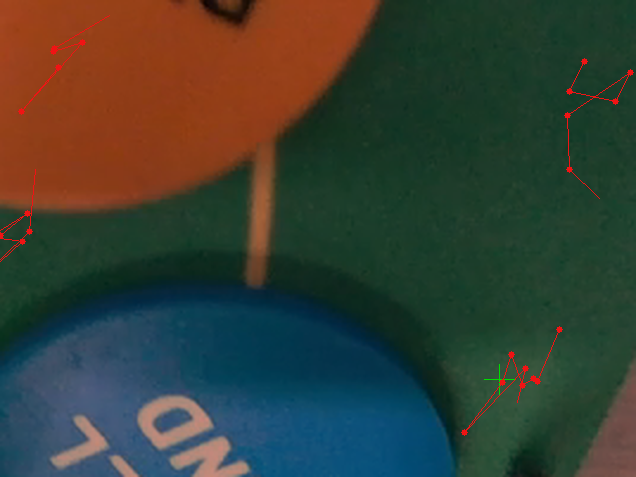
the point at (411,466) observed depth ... 89 mm
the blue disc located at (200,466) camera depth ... 86 mm
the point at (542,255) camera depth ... 83 mm
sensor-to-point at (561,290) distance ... 85 mm
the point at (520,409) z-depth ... 93 mm
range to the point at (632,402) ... 96 mm
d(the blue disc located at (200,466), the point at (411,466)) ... 20 mm
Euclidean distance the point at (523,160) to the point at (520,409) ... 28 mm
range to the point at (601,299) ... 86 mm
